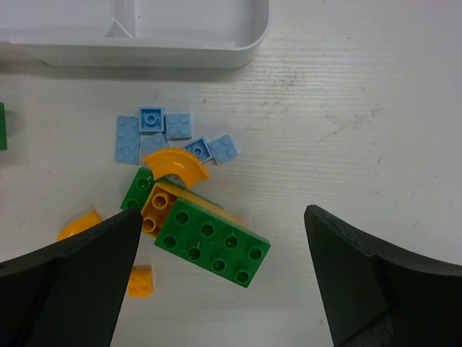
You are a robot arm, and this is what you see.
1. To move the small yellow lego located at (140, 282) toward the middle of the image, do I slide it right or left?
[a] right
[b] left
[a] right
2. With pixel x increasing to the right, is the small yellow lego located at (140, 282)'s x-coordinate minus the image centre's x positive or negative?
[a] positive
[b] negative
[b] negative
